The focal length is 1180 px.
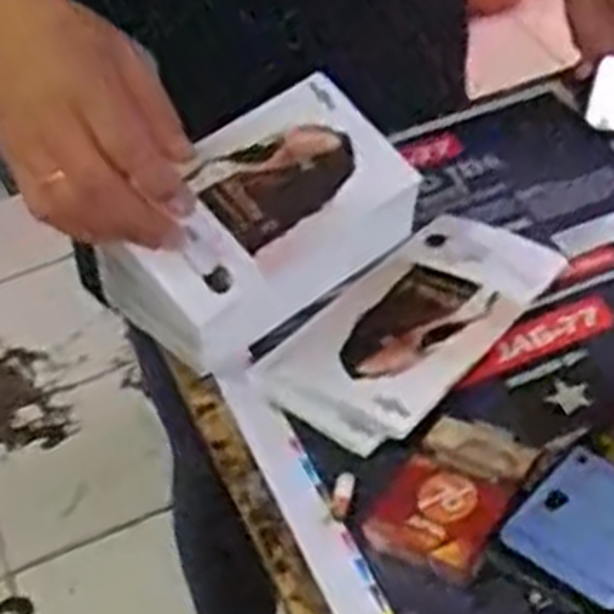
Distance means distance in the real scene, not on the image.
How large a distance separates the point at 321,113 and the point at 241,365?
6.52 inches

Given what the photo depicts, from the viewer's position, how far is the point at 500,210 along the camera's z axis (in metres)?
0.80

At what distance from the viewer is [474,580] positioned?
1.915 ft

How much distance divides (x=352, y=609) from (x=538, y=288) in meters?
0.24

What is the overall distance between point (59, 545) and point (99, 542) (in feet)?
0.18

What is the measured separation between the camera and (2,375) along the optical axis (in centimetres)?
188.9

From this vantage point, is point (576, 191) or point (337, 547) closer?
point (337, 547)

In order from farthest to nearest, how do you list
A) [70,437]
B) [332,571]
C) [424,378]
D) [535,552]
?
[70,437] → [424,378] → [332,571] → [535,552]

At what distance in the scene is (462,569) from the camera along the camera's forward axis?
23.14 inches

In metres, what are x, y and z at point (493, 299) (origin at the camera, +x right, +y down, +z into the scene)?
(0.114, -0.005, 0.719)

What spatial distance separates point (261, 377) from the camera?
706 mm

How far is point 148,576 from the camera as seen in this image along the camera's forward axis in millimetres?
1569

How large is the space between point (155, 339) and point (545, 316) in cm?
24.0

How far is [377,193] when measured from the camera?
73.9 centimetres

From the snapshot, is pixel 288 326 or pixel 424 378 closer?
pixel 424 378

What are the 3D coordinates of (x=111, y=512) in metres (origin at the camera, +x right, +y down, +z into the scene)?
(-0.263, 0.279, 1.627)

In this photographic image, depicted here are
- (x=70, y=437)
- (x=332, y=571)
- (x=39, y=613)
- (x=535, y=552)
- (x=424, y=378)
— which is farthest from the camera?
(x=70, y=437)

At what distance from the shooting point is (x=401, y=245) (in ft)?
2.60

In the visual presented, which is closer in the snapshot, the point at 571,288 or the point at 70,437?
the point at 571,288

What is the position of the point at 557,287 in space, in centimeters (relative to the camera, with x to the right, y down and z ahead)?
(15.8, -1.3, 73.5)

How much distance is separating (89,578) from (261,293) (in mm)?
964

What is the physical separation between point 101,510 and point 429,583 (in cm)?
110.7

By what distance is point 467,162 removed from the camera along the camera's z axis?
85.0cm
